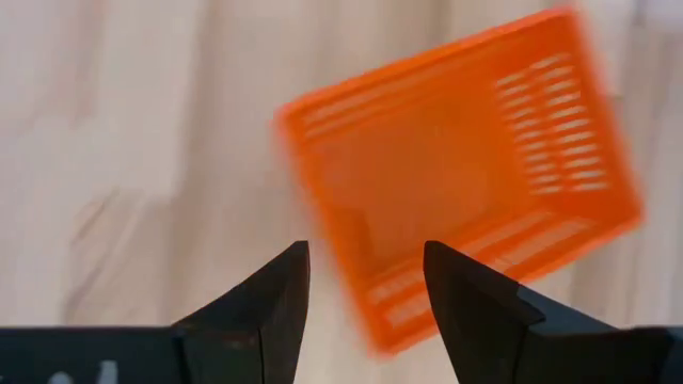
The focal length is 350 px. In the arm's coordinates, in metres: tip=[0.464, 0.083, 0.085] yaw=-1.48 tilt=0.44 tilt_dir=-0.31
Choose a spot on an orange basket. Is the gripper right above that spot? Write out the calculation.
Orange basket: at (456, 150)
Where the gripper would land: (332, 234)
Offset right in the picture: about 0.075 m
Offset up in the picture: about 0.048 m
Picture right, in the arm's axes = (cos(yaw), sin(yaw)) = (cos(-1.48), sin(-1.48)) = (0.091, -0.996)
Picture up, in the arm's axes = (-sin(yaw), cos(yaw)) = (0.996, 0.091)
Move = offset right * picture right + offset up * picture up = 0.075 * (0.091, -0.996) + 0.048 * (0.996, 0.091) = (0.055, -0.070) m
New position = tip + move = (0.464, 0.083) + (0.055, -0.070) = (0.519, 0.013) m
Length of the move = sqrt(0.055^2 + (-0.070)^2) = 0.089 m
Lined up (within 0.02 m)? 0.089 >= 0.02, so no
